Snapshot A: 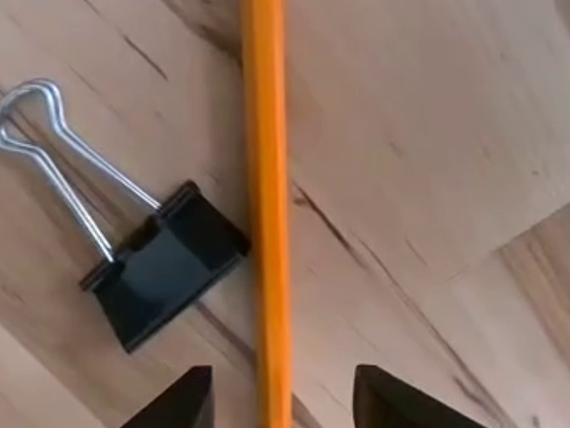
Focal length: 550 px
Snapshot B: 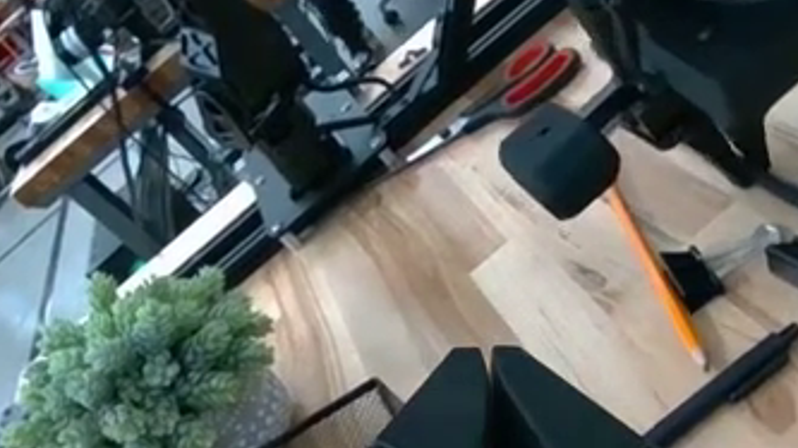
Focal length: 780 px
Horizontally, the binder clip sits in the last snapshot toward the right.
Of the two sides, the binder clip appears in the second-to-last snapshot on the left.
